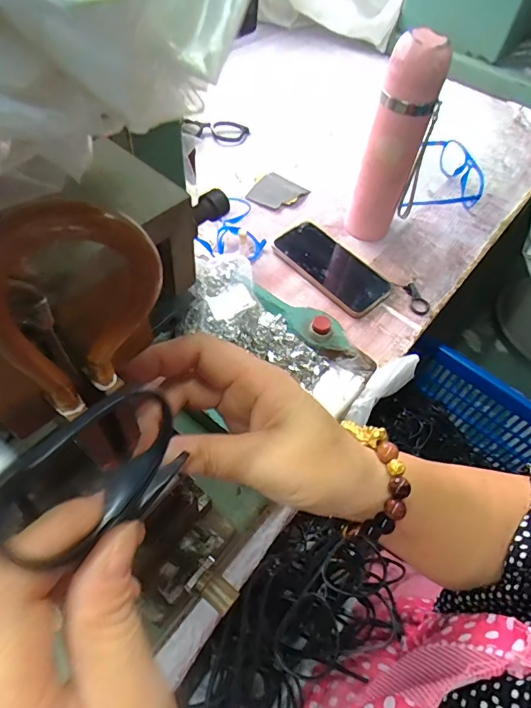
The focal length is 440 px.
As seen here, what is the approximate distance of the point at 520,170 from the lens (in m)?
0.747

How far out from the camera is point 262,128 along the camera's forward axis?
1.226 metres

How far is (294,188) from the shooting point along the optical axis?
0.676 metres

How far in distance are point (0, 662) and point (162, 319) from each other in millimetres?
292

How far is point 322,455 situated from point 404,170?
45.6 cm

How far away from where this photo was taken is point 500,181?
732 mm

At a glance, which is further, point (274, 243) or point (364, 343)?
point (274, 243)

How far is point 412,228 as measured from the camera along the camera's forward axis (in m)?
0.656

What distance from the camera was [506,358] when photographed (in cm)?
149.4

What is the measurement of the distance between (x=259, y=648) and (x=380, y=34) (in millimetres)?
1108

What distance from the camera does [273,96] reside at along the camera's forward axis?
3.868 feet

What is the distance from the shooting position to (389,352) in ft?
1.701

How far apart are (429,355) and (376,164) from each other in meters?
0.535

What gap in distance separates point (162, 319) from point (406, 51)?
36.4 cm

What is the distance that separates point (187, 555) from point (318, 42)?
1.147m

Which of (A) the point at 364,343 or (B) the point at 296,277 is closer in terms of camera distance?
(A) the point at 364,343

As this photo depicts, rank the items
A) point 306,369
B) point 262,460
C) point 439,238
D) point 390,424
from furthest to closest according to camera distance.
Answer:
point 390,424 > point 439,238 > point 306,369 > point 262,460

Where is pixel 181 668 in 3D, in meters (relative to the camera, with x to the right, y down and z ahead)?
(-0.065, 0.245, 0.340)

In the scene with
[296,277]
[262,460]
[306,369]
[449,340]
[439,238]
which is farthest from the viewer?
[449,340]

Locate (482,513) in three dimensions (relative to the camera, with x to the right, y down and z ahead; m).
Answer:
(0.136, 0.100, 0.273)

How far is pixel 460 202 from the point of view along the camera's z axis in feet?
2.168

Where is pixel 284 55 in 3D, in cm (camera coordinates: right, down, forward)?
(4.8, -74.1, 108.5)

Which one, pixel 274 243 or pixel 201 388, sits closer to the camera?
pixel 201 388
